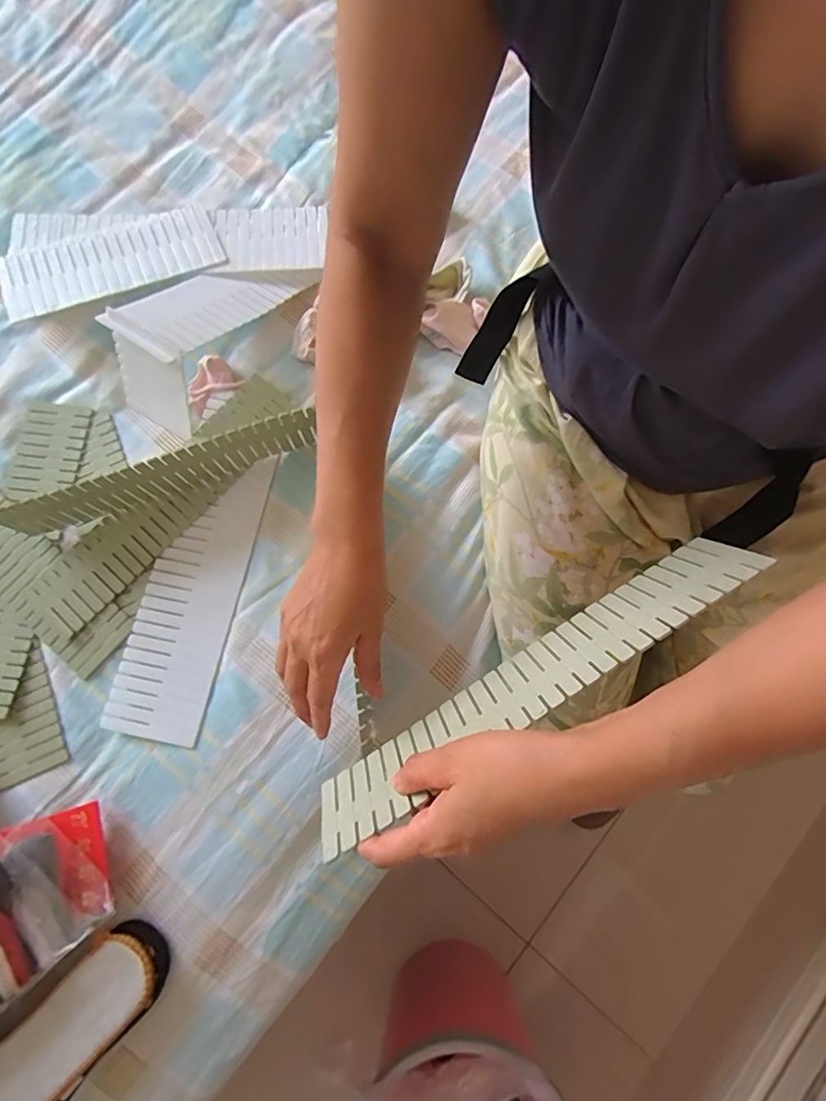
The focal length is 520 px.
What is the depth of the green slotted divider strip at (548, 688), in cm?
33.6
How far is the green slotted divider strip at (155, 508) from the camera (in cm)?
52.5
